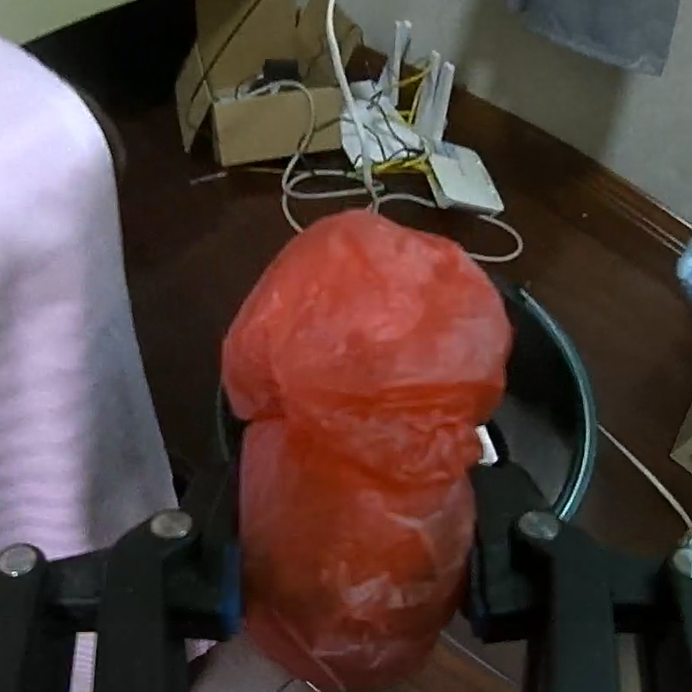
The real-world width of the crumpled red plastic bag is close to 4.0 cm.
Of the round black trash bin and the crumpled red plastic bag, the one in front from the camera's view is the crumpled red plastic bag.
